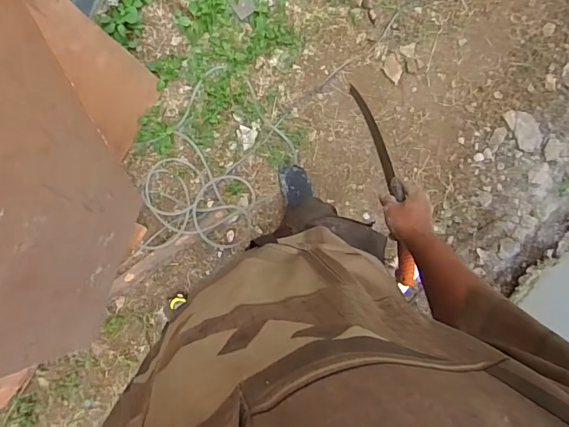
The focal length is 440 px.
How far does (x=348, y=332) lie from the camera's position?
1.024ft

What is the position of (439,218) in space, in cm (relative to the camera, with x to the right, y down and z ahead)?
(48.7, 1.6, 139.1)

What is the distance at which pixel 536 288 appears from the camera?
1.214 m

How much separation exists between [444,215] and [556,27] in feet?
2.246

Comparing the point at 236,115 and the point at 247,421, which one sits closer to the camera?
the point at 247,421

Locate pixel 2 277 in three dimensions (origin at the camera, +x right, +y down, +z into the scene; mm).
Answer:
(-355, 81, 556)

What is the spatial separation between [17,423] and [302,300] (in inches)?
53.21

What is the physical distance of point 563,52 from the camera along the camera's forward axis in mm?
1391

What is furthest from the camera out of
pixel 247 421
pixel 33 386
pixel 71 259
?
pixel 33 386

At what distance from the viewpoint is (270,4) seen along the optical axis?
4.345ft

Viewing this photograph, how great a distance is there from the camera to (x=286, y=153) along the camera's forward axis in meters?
1.354

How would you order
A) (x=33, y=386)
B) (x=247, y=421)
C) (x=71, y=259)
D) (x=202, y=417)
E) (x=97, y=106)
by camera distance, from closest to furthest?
(x=247, y=421)
(x=202, y=417)
(x=71, y=259)
(x=97, y=106)
(x=33, y=386)

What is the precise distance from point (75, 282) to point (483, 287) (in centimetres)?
73.4

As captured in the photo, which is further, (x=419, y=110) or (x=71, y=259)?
(x=419, y=110)

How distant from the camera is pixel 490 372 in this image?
287mm

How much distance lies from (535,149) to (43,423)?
173.9 centimetres

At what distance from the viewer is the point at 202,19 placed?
129.2 centimetres

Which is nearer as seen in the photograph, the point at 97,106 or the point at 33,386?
the point at 97,106

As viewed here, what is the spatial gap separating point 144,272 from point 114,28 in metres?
0.716

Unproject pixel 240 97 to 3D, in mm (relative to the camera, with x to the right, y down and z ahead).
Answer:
(-135, -353, 1346)

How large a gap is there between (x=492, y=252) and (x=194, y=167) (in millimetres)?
963

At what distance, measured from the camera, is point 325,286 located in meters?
0.406

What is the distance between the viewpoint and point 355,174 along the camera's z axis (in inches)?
53.92
